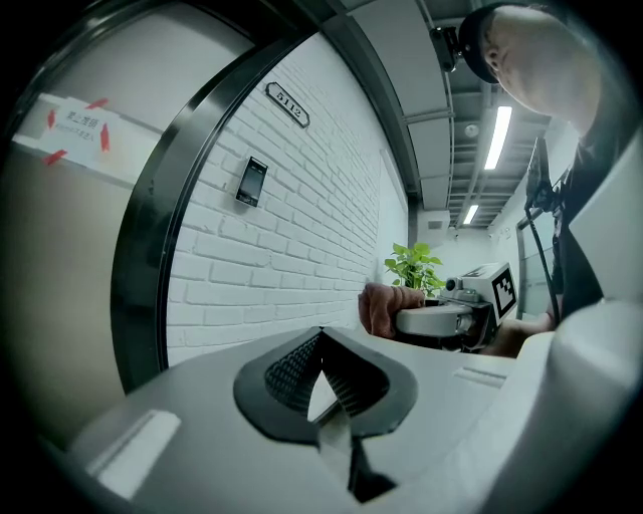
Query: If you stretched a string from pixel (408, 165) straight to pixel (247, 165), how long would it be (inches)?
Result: about 133.5 in
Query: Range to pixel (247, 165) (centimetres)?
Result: about 39.6 cm
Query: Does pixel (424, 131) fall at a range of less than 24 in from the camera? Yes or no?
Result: no
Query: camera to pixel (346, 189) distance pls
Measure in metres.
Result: about 0.921 m
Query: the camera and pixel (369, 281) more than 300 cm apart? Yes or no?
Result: no
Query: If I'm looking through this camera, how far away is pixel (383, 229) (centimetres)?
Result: about 163.0 cm
